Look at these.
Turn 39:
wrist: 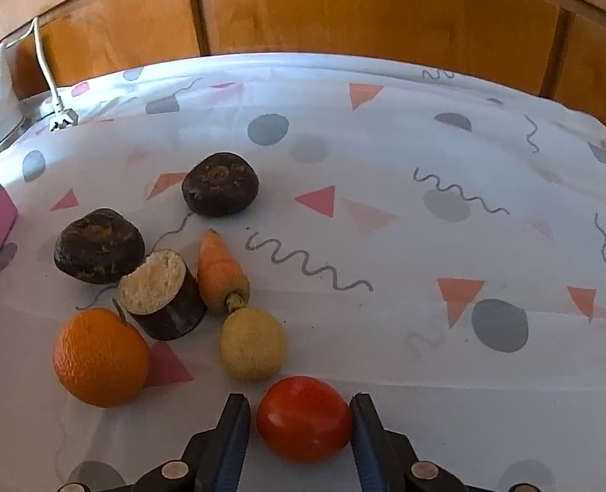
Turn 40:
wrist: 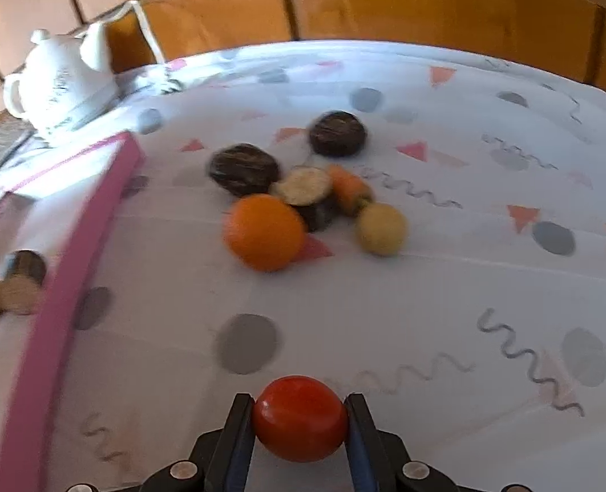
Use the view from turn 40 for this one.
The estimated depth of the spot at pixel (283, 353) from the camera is 0.147 meters.
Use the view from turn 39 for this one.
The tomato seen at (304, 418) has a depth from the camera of 0.097 meters.
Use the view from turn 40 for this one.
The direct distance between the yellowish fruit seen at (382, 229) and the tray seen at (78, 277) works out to 0.177 meters.
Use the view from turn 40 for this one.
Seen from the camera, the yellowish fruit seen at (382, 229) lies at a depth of 0.171 meters.
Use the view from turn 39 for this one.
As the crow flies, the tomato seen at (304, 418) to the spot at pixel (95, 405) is 0.080 meters.
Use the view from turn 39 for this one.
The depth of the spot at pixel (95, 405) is 0.105 meters.
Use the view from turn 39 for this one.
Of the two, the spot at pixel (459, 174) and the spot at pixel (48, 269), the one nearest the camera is the spot at pixel (48, 269).
